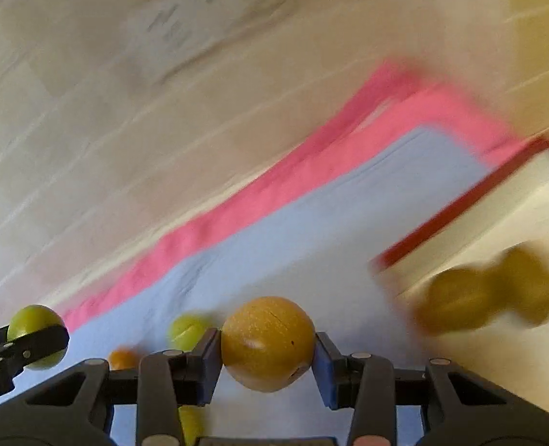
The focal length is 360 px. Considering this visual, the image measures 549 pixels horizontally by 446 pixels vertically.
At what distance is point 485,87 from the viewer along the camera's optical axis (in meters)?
0.332

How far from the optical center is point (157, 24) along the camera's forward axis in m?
0.349

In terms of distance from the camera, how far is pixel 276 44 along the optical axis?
0.406 metres

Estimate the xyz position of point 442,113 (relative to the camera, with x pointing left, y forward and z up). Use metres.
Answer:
(-0.201, 0.388, 0.134)

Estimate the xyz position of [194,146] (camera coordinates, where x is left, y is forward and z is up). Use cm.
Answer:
(10.4, 45.7, 10.1)

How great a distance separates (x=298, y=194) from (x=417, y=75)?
249 mm

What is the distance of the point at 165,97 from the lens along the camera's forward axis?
408mm

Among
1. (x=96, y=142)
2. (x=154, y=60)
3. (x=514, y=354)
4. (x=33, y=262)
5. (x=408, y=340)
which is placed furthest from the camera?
(x=33, y=262)

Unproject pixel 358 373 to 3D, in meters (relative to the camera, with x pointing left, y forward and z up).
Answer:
(-0.024, 0.095, -0.043)

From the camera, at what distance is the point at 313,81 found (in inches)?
17.70

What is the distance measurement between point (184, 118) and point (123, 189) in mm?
129

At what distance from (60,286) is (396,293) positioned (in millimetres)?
513

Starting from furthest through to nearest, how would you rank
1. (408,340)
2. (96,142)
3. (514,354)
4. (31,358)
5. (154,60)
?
(96,142)
(154,60)
(408,340)
(514,354)
(31,358)

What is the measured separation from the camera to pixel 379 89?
459mm

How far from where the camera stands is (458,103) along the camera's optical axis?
372 millimetres

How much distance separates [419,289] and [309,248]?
0.136 m

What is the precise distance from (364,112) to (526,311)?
13.47 inches

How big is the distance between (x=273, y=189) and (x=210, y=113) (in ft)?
0.424

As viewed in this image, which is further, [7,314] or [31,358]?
[7,314]

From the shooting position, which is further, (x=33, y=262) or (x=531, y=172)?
(x=33, y=262)

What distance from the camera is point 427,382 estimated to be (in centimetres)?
8.0

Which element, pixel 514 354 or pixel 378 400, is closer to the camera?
pixel 378 400

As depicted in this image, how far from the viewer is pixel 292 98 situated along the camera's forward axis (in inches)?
17.99
